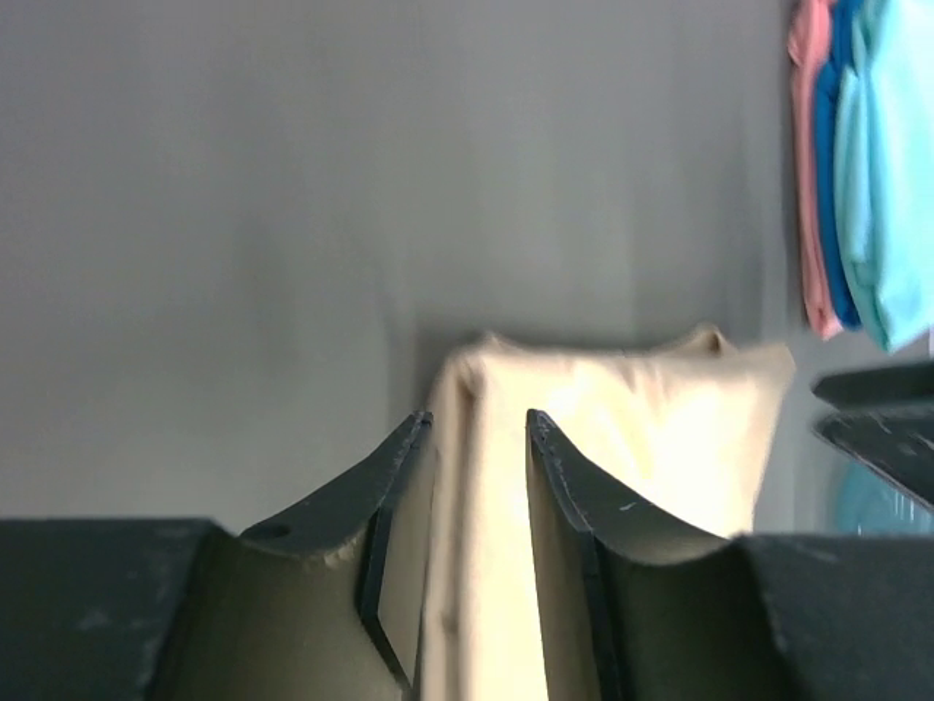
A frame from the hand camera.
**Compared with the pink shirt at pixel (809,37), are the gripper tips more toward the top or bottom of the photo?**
The gripper tips are nearer the bottom of the photo than the pink shirt at pixel (809,37).

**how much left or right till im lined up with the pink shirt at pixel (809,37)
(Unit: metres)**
Probably 0.202 metres right.

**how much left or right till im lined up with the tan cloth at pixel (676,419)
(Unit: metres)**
Probably 0.094 metres right.

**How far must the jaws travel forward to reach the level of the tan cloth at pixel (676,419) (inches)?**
Around 2.7 inches forward.

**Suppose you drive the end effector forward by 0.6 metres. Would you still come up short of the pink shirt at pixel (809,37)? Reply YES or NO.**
NO

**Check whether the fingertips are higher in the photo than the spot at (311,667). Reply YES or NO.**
YES.

